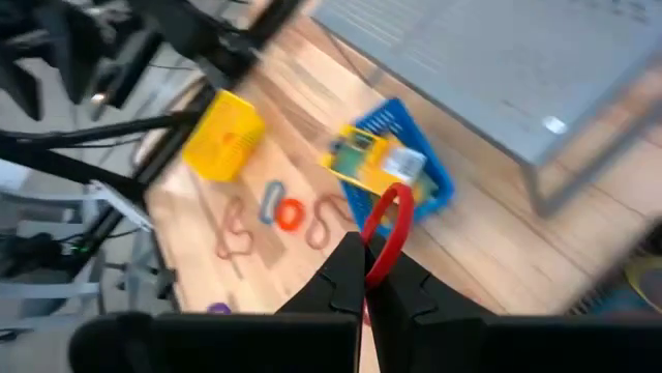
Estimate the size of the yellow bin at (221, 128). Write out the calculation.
Physical size: about 15.5 cm
Opposite edges: (200, 176), (247, 102)
Size in pixels = sqrt((247 - 200)^2 + (176 - 102)^2) = 88 px
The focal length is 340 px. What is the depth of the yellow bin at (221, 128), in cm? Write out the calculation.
Distance from the camera = focal length * physical size / size in pixels = 340 * 15.5 / 88 = 59.9 cm
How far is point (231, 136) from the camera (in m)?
0.660
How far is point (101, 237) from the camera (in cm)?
79.6
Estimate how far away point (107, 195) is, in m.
0.697
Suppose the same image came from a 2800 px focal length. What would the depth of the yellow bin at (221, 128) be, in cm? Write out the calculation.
Distance from the camera = focal length * physical size / size in pixels = 2800 * 15.5 / 88 = 493.2 cm
